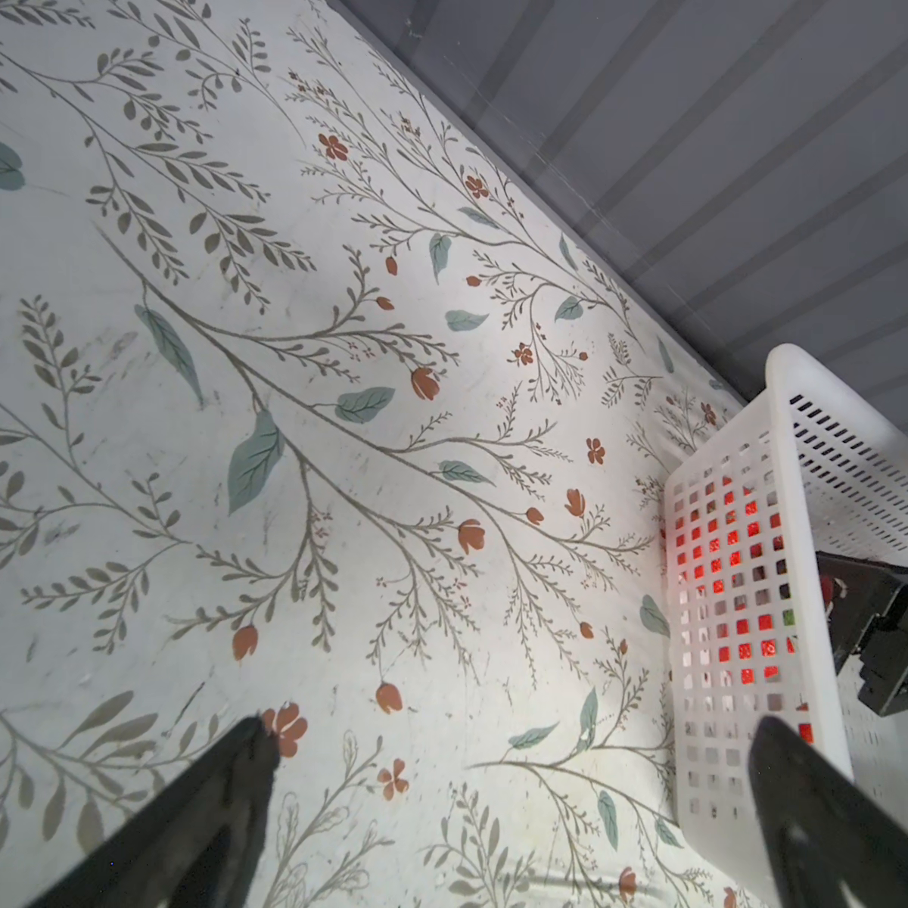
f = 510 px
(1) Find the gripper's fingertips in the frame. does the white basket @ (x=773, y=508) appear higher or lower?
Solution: Higher
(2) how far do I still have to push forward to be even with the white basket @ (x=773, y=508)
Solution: Approximately 13.8 centimetres
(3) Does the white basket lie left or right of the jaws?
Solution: Right
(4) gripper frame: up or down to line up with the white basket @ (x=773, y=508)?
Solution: Down
